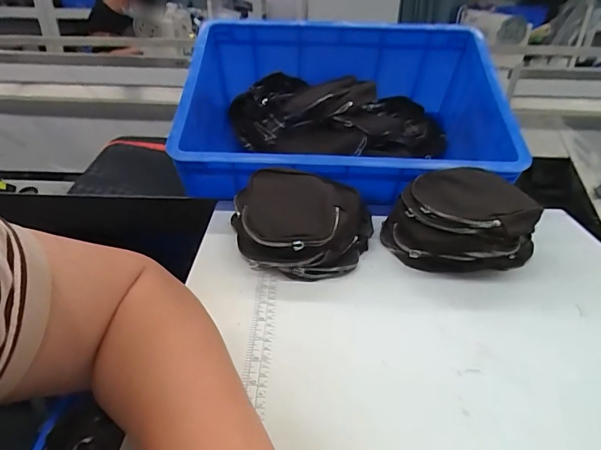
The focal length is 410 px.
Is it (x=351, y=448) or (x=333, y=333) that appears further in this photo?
(x=333, y=333)

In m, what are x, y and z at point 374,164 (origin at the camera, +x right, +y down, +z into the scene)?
(0.104, -0.085, 0.569)

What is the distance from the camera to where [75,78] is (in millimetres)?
1039

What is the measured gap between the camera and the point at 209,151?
583 mm

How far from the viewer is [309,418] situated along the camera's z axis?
1.199ft

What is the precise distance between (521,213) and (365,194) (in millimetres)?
215

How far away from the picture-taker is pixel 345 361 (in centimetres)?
38.7

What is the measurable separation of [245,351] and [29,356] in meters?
0.168

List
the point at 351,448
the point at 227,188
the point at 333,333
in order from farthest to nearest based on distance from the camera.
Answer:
1. the point at 227,188
2. the point at 333,333
3. the point at 351,448

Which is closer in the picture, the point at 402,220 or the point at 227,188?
the point at 402,220

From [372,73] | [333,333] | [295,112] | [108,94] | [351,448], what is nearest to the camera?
[351,448]

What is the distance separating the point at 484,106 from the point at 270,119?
43.7cm

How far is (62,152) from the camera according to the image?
106.7 cm

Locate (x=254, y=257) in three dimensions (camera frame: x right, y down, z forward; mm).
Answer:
(-52, 38, 466)

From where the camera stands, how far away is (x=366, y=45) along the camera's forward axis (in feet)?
2.499

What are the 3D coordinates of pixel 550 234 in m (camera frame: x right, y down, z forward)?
(0.349, 0.013, 0.568)

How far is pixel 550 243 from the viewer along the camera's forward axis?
0.544 meters

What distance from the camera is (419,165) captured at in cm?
56.6

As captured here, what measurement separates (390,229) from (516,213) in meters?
0.146

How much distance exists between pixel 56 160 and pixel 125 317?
97.6 cm

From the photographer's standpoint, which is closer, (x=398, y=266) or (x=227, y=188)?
(x=398, y=266)

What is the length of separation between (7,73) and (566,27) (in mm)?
2204

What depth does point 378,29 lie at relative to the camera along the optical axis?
729 mm
